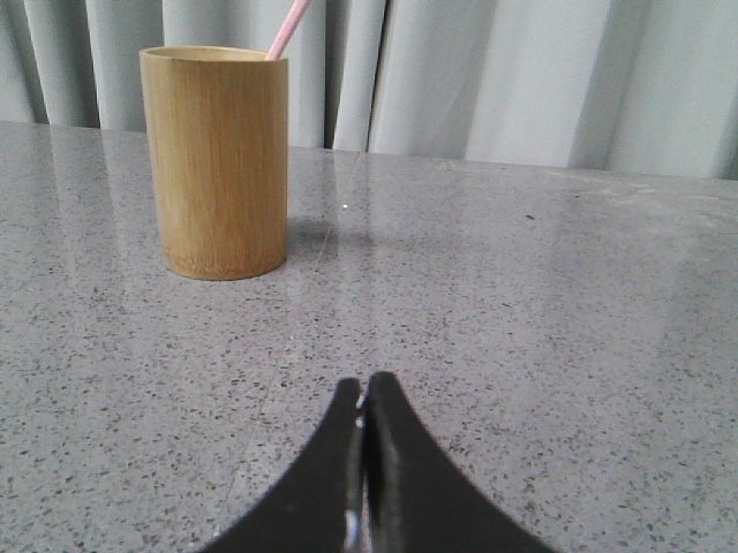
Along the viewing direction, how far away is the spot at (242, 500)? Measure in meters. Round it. Depth: 0.20 m.
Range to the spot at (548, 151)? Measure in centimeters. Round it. Its depth is about 67 cm.
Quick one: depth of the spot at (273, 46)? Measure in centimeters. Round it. Maybe 32 cm.
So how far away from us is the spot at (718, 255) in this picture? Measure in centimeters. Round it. The depth is 45 cm.
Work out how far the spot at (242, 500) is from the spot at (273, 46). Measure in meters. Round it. My estimate is 0.24 m.
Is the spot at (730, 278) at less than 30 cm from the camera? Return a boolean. false
